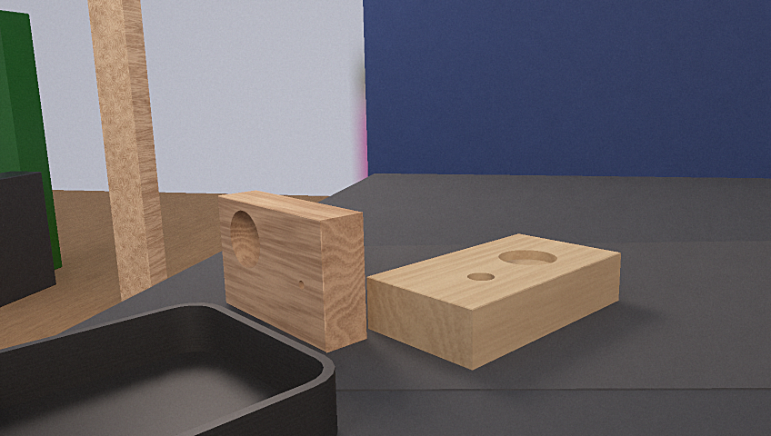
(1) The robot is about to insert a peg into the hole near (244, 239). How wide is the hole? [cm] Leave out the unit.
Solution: 3.7
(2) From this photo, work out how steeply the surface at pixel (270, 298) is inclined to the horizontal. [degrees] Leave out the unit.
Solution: 90
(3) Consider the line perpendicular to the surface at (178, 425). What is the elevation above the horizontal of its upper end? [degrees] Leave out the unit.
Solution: 90
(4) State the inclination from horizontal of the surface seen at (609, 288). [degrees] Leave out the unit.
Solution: 90
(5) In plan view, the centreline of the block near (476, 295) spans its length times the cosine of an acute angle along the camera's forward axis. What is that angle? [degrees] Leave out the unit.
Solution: 48
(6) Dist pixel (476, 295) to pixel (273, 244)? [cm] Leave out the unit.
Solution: 12.3
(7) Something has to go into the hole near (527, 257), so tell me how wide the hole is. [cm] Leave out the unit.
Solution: 3.7
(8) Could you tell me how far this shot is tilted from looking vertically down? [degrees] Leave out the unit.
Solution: 78
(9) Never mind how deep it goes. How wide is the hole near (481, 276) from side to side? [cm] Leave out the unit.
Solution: 1.6
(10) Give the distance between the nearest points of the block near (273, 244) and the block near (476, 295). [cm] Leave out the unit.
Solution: 1.0
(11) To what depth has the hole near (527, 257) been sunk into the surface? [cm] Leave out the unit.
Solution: 0.6
